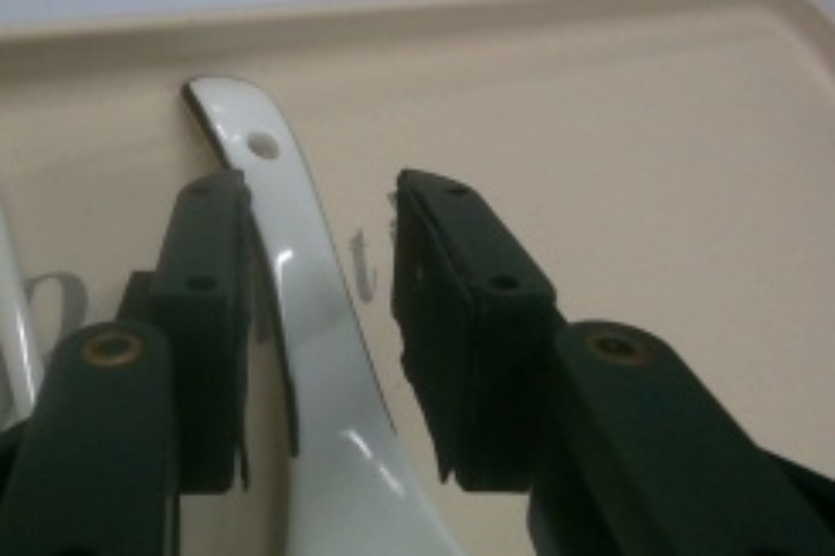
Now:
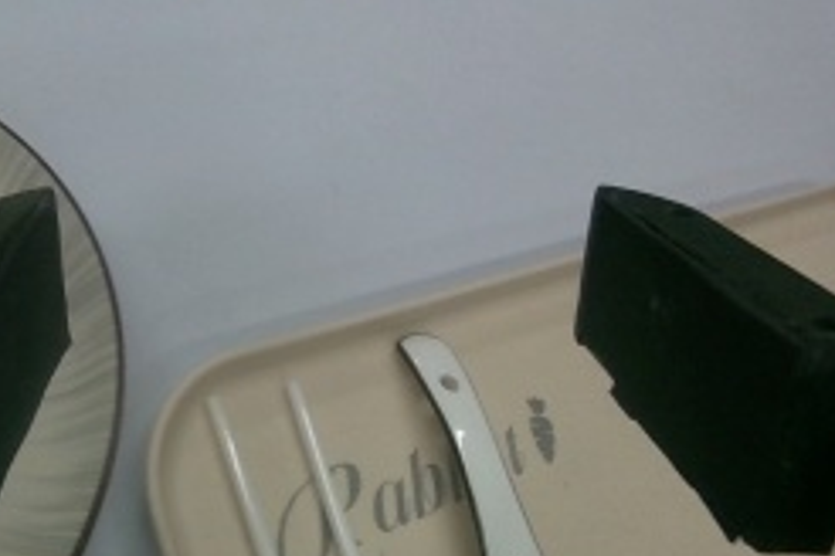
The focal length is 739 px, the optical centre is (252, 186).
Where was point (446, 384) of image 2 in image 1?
[257, 148]
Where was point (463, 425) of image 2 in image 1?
[280, 215]
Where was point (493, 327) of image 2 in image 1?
[346, 85]
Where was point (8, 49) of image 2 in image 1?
out of view
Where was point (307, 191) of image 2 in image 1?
out of view
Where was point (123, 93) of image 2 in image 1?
out of view
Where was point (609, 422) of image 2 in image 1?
hidden
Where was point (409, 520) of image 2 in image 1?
hidden
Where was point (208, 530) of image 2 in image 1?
out of view
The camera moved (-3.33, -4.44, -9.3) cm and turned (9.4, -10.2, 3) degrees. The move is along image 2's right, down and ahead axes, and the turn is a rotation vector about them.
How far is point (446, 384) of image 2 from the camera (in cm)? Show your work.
Match in image 1: (257, 148)
Lens distortion: small
Without the rotation = (257, 148) rotated by (-9.4, 10.2, -3) degrees = (392, 267)
Disparity in y = 267 - 384 = -117 px
Pixels from centre = 267 - 186 = 81 px
Depth = (focal length · move down - pixels from centre · move ahead) / disparity = (739 · (-4.44) - 81 · (-9.3)) / (-117) = (-3281.16 - (-753.3)) / (-117) = -2527.86 / (-117) = 21.6 cm
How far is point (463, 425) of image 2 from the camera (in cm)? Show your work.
Match in image 1: (280, 215)
Lens distortion: small
Without the rotation = (280, 215) rotated by (-9.4, 10.2, -3) degrees = (421, 336)
Disparity in y = 336 - 425 = -89 px
Pixels from centre = 336 - 186 = 150 px
Depth = (focal length · move down - pixels from centre · move ahead) / disparity = (739 · (-4.44) - 150 · (-9.3)) / (-89) = (-3281.16 - (-1395)) / (-89) = -1886.16 / (-89) = 21.2 cm
